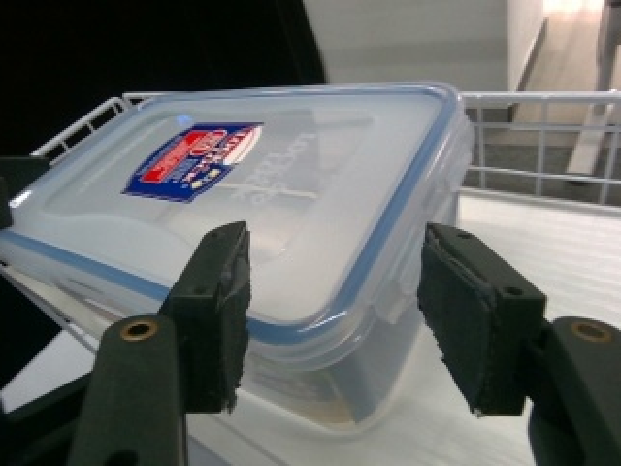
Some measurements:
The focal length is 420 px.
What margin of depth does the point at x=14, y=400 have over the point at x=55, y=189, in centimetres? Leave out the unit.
28
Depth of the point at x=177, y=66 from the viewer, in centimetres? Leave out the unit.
132
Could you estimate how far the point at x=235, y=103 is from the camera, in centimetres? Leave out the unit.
21
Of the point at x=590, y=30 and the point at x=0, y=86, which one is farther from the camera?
point at x=590, y=30
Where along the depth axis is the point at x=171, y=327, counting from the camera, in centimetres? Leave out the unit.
7
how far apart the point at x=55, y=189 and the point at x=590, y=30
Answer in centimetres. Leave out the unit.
235
